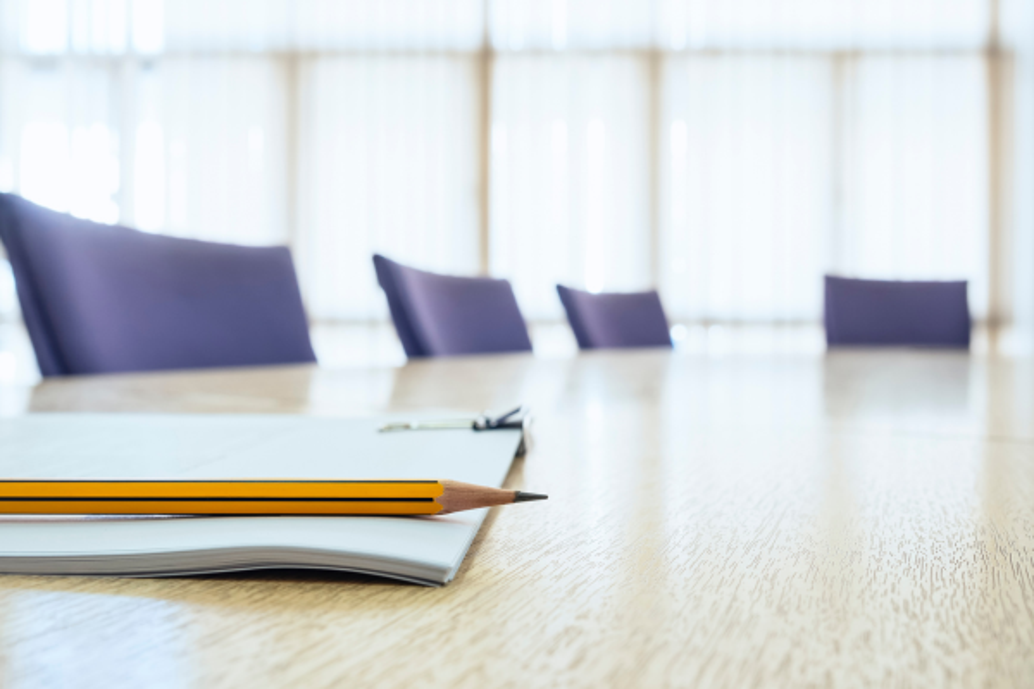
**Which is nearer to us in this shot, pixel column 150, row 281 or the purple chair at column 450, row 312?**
pixel column 150, row 281

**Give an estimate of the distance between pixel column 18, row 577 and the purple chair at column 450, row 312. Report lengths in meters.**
1.86

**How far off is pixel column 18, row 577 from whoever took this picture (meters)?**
0.66

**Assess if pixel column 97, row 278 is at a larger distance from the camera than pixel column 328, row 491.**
Yes.

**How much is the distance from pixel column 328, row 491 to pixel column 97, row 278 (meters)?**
1.06

